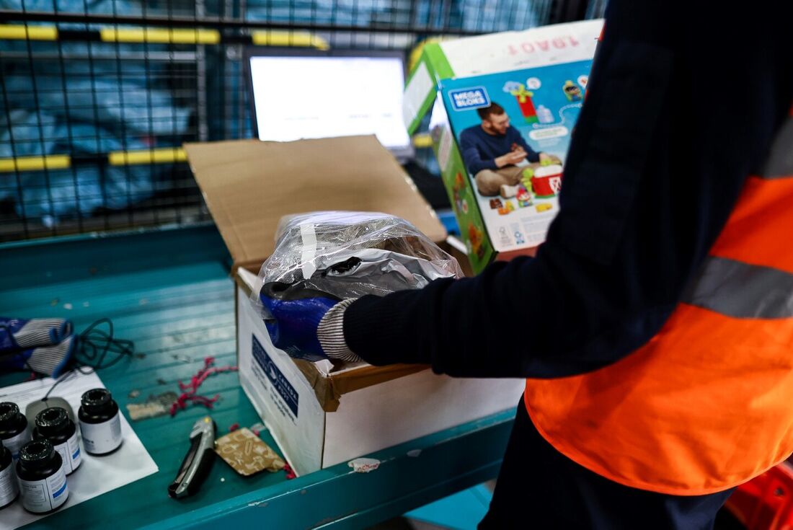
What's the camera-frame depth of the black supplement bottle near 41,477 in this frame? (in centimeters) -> Approximately 104.8 centimeters
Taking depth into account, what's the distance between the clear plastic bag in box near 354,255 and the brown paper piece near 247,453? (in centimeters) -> Approximately 34.4 centimeters
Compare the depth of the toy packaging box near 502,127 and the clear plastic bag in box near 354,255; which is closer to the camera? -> The clear plastic bag in box
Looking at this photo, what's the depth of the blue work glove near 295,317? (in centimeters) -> Approximately 98.1 centimeters
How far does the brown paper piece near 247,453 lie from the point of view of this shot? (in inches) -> Approximately 48.0 inches
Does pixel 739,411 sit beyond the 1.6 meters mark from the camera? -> No
